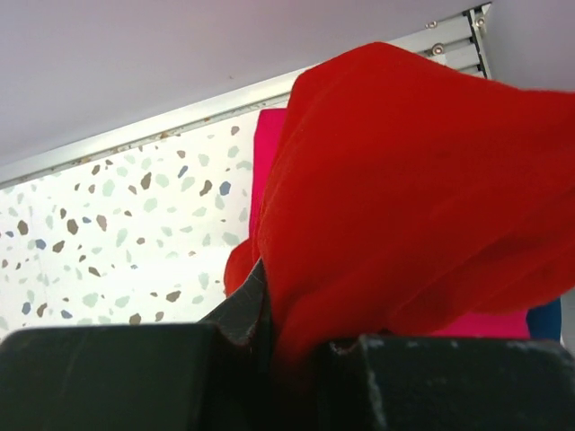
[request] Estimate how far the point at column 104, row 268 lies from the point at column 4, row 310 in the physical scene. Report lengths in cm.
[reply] 15.0 cm.
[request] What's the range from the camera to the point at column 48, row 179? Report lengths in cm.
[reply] 42.6 cm.
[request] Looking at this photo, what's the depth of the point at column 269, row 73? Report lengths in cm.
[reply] 35.7 cm.
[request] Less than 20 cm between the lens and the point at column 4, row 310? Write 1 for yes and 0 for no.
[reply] 0
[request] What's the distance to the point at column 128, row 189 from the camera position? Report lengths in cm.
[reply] 40.7 cm.
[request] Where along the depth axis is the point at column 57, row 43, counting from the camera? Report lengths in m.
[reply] 0.243 m.
